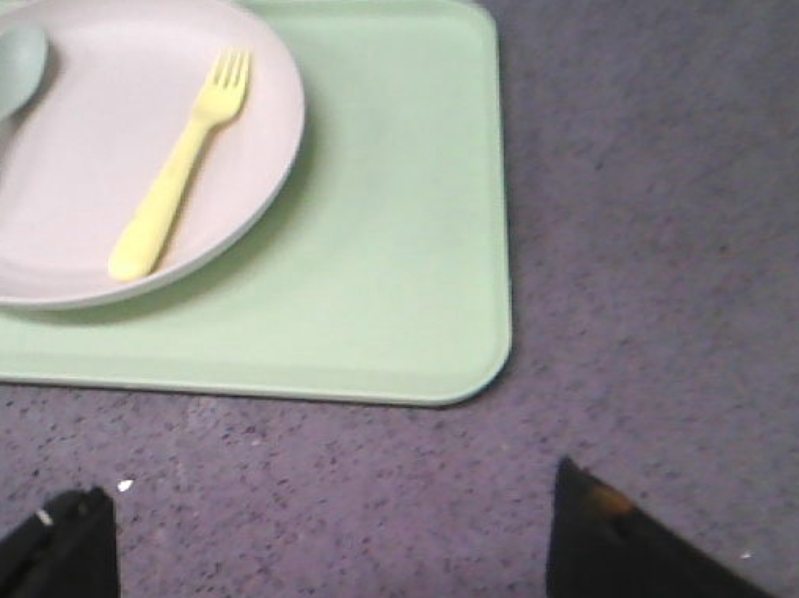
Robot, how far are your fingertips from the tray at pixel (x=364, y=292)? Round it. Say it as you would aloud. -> ten inches
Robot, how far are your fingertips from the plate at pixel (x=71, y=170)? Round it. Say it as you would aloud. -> thirteen inches
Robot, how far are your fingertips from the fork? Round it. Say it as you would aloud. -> fourteen inches
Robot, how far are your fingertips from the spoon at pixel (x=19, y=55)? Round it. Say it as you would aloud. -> sixteen inches
